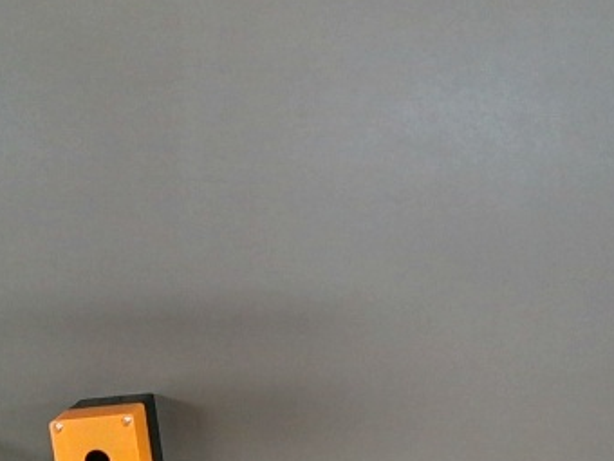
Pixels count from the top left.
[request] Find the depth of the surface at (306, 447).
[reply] About 627mm.
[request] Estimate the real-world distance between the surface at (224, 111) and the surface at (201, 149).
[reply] approx 39mm
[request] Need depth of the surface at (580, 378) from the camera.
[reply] The surface at (580, 378) sits about 607mm away.
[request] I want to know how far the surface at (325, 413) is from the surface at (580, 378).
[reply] Around 230mm.
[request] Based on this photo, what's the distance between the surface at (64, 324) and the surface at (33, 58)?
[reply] approx 235mm
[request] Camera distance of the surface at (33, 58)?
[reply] Roughly 625mm.
